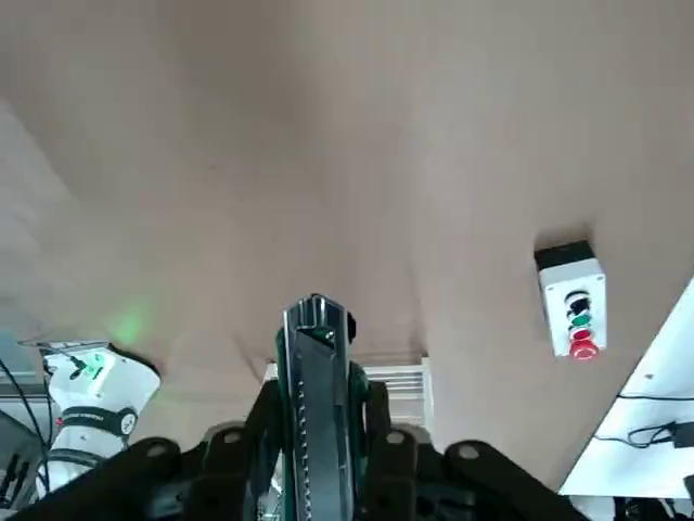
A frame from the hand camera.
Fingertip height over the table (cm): 36.6
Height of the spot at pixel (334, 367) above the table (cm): 36.6
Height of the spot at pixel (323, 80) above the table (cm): 0.0
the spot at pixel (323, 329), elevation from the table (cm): 35.7
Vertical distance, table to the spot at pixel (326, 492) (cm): 39.7
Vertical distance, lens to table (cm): 44.1
